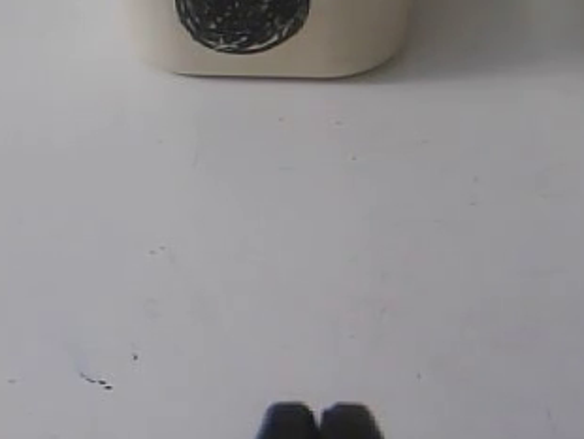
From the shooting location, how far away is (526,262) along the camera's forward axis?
37.7 cm

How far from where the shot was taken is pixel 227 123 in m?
0.47

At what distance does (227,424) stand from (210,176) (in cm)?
14.9

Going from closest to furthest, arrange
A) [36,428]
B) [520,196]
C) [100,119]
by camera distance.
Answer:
[36,428] < [520,196] < [100,119]

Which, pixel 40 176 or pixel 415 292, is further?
pixel 40 176

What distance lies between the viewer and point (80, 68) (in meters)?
0.51

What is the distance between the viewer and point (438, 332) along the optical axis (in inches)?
13.62

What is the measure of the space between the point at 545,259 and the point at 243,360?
5.26 inches

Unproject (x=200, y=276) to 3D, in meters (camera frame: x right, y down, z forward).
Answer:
(-0.037, 0.023, 0.373)

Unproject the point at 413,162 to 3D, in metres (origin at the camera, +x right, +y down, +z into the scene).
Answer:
(0.057, -0.027, 0.436)

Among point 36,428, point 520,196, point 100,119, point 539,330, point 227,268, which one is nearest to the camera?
point 36,428

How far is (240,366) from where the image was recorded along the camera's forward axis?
13.13 inches

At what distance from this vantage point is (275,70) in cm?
49.2

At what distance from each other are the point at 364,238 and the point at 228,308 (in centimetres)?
7.0

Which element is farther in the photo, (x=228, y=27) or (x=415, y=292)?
(x=228, y=27)

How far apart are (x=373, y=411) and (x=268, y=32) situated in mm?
229

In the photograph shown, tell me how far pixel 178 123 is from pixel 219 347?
0.532ft

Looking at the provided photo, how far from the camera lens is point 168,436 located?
0.31 meters

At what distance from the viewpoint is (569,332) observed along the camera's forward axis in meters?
0.34

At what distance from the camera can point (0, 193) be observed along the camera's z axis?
423mm

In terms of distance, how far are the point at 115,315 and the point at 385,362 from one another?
0.10m

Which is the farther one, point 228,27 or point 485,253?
point 228,27

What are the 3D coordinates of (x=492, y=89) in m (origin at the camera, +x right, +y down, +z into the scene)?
(0.106, -0.069, 0.488)
